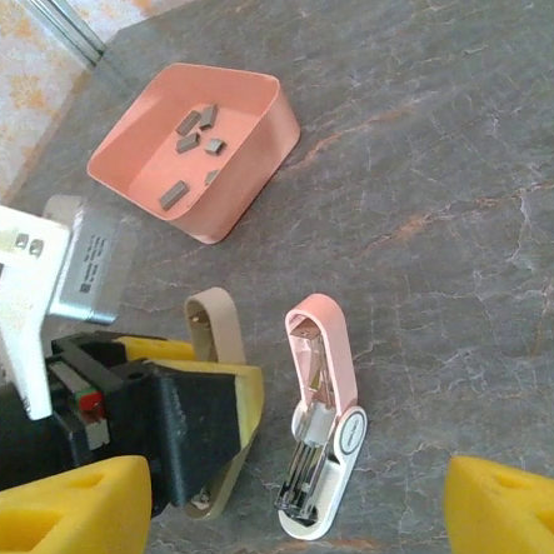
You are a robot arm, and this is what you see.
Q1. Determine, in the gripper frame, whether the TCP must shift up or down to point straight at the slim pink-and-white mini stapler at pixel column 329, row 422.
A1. down

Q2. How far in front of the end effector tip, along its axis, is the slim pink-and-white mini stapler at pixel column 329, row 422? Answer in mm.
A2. 112 millimetres

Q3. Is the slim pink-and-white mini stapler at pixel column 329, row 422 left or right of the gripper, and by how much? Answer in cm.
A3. right 1.5 centimetres

